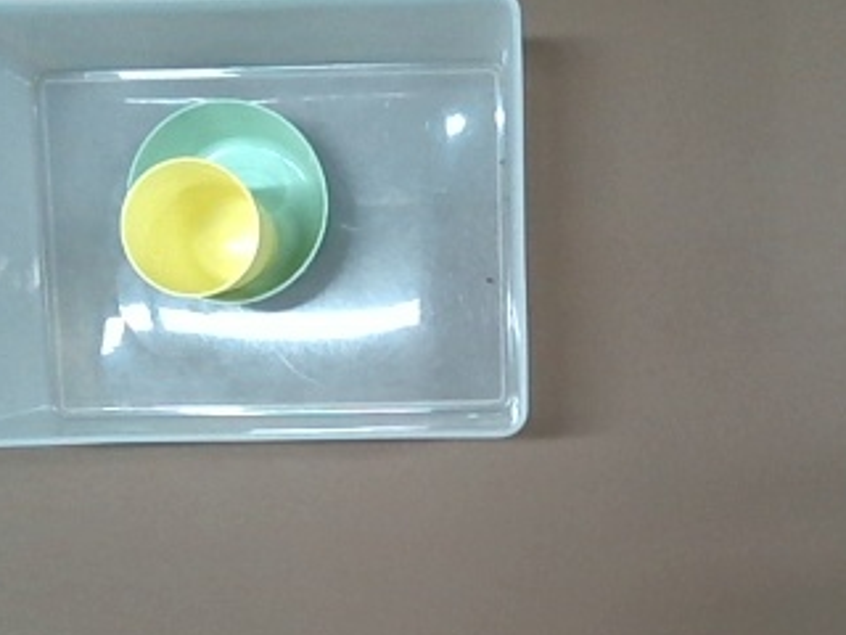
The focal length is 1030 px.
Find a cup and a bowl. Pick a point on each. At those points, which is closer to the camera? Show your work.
Cup: pixel (191, 226), depth ~ 57.3 cm
Bowl: pixel (286, 178), depth ~ 64.6 cm
Comparison: 57.3 < 64.6
Answer: cup
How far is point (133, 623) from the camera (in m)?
0.673
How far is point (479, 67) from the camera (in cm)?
63.9
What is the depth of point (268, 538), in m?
0.668
